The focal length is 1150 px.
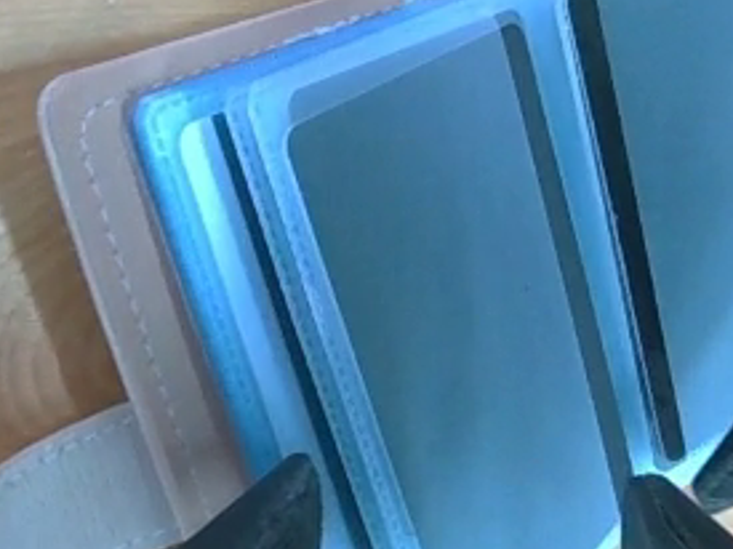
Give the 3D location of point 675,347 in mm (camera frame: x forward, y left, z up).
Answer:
(200, -55, -13)

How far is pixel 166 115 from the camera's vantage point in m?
0.14

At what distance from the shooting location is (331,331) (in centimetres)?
15.0

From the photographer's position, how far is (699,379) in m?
0.20

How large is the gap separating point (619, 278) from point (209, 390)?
0.242 feet

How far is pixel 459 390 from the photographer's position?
6.54 inches

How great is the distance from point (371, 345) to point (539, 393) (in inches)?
1.42

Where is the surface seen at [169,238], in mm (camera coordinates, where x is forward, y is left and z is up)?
(145, 24, 4)

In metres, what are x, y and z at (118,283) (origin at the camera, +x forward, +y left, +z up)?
(0.155, 0.032, -0.002)

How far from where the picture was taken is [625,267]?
191 mm

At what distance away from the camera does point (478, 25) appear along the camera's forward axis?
0.550ft

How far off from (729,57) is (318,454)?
109mm

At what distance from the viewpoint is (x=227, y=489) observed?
0.526 ft

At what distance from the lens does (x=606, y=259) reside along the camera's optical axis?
187 mm

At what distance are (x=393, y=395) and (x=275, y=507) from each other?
0.113ft

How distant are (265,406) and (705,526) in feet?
0.20

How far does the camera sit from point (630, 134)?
0.19 metres
